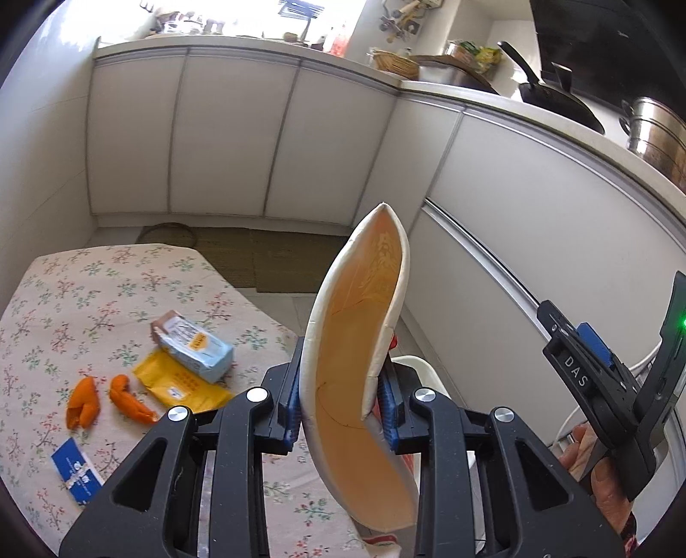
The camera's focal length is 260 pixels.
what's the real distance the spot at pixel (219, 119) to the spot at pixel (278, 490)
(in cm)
roughly 99.6 centimeters
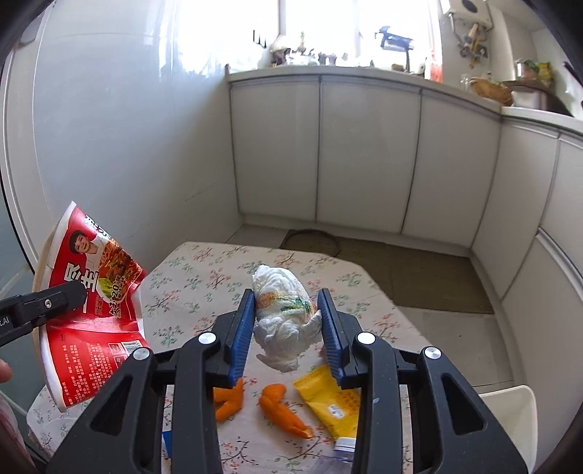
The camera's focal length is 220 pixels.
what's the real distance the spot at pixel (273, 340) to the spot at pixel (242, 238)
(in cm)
roughly 103.3 centimeters
